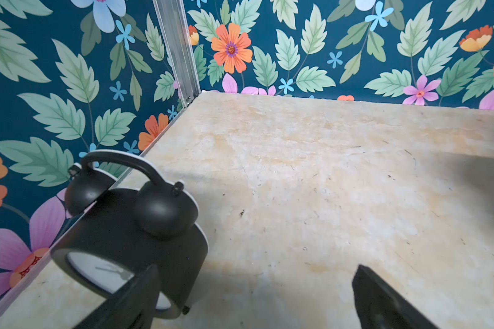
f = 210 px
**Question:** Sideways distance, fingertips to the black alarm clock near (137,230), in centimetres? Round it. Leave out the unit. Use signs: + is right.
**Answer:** -7

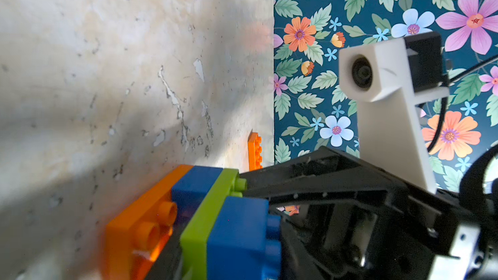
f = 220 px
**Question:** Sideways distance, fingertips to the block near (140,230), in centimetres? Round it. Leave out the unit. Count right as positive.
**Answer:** -4

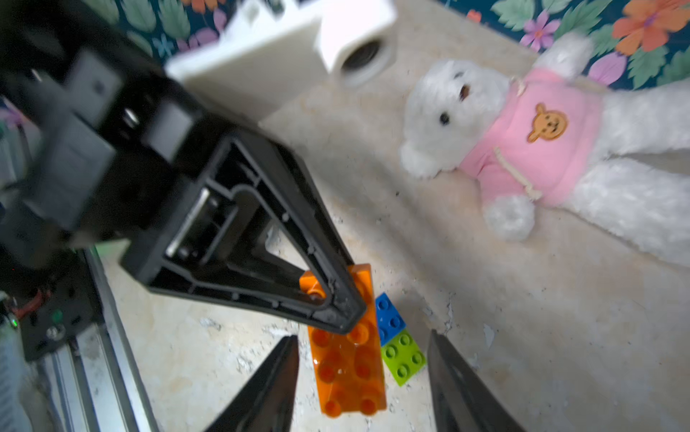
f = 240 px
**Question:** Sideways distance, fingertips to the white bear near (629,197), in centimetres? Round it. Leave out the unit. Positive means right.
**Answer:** +24

